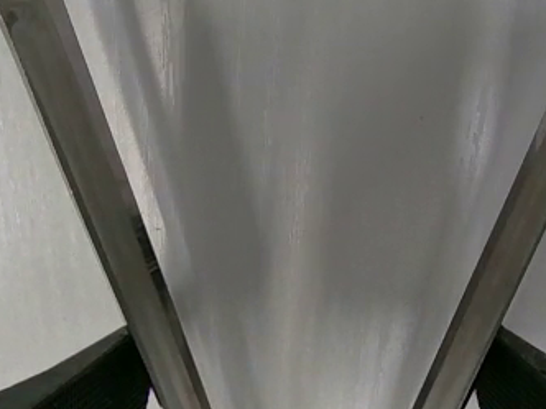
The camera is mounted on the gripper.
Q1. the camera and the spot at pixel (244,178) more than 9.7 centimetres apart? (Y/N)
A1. Y.

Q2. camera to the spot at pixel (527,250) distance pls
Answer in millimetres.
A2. About 134 millimetres.

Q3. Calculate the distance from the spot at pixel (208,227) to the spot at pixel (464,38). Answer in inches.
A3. About 2.6 inches.

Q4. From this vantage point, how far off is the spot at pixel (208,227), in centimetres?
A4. About 14.3 centimetres.

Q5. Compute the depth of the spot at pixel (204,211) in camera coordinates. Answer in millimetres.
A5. About 142 millimetres.

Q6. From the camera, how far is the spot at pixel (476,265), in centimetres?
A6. About 13.8 centimetres.

